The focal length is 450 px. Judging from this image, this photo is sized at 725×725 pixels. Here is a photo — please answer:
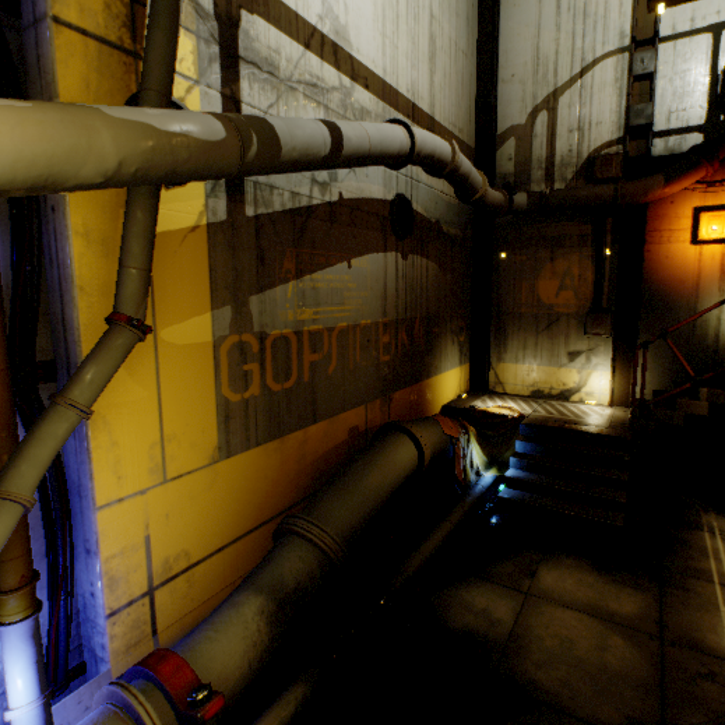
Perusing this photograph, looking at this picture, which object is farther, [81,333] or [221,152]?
[81,333]

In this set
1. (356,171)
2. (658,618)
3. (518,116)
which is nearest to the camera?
(658,618)

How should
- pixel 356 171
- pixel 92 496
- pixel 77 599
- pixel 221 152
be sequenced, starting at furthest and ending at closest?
pixel 356 171
pixel 77 599
pixel 92 496
pixel 221 152

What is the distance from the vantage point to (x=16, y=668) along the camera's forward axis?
384cm

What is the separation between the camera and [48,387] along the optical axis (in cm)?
420

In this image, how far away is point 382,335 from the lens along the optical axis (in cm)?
800

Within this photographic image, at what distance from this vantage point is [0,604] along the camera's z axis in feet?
12.4

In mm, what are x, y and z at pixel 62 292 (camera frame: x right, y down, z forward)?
(-2548, -605, 3980)

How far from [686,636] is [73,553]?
656 centimetres

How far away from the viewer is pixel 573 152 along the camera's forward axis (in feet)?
32.5

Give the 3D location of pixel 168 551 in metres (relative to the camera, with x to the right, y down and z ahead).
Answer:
(-1.99, 1.94, 4.85)

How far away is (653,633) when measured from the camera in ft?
16.5

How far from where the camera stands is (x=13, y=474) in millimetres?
3317

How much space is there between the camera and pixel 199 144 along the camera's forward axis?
3.31m

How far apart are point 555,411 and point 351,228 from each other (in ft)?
20.3

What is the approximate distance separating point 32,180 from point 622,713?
6.24 metres

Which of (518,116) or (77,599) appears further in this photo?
(518,116)

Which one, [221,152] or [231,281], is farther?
[231,281]

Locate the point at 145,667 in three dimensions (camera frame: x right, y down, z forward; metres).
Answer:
(-1.73, 2.45, 3.83)

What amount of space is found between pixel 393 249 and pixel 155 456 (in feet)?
17.3

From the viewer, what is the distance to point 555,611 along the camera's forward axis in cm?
545

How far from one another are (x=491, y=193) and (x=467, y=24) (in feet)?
15.4

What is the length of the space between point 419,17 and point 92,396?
8732 millimetres
